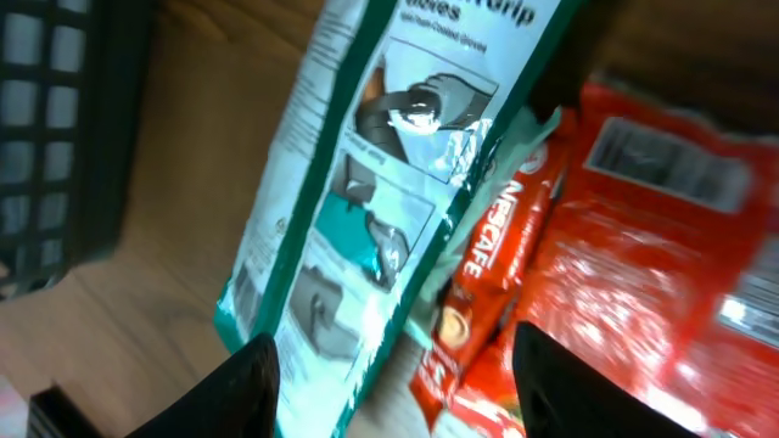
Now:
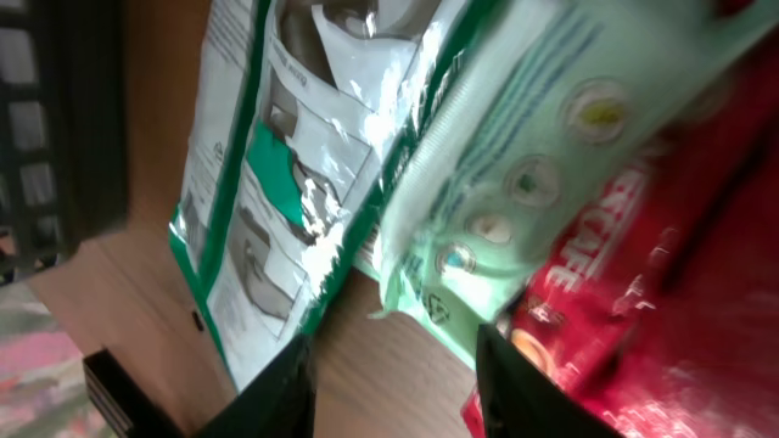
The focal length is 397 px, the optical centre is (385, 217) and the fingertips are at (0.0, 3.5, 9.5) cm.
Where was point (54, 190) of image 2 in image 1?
[63, 216]
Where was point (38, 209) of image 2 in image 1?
[45, 233]
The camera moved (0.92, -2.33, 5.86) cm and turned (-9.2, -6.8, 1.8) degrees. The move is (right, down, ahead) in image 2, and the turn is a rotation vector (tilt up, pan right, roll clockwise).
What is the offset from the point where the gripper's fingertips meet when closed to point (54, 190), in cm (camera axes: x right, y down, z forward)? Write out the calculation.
Match in image 1: (63, 216)
Lens distortion: small
Without the rotation = (63, 216) rotated by (9.2, 6.8, -1.8) degrees = (131, 163)
Parallax in x = 131 − 54 = 77 px
Pixels from centre = 131 − 385 = -254 px
Depth = (focal length × move right − pixels from centre × move ahead) / parallax = (397 × 0.92 − (-254) × 5.86) / 77 = (365.24 − (-1488.44)) / 77 = 1853.68 / 77 = 24.1 cm
Right of the camera ≈ -20.4 cm
Down from the camera ≈ -1.7 cm
From the fingertips = (right, down, depth) − fingertips = (-20.4, -1.7, 24.1) − (0.0, 3.5, 9.5) = (-20.4, -5.2, 14.6) cm
If I closed now, would that point be between the fingertips? no
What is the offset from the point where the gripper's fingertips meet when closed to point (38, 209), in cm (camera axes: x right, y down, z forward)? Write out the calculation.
Match in image 1: (45, 233)
Lens distortion: small
Without the rotation = (45, 233) rotated by (9.2, 6.8, -1.8) degrees = (118, 179)
Parallax in x = 118 − 38 = 80 px
Pixels from centre = 118 − 385 = -267 px
Depth = (focal length × move right − pixels from centre × move ahead) / parallax = (397 × 0.92 − (-267) × 5.86) / 80 = (365.24 − (-1564.62)) / 80 = 1929.86 / 80 = 24.1 cm
Right of the camera ≈ -21.4 cm
Down from the camera ≈ -0.5 cm
From the fingertips = (right, down, depth) − fingertips = (-21.4, -0.5, 24.1) − (0.0, 3.5, 9.5) = (-21.4, -4.0, 14.6) cm
If I closed now, would that point be between the fingertips? no
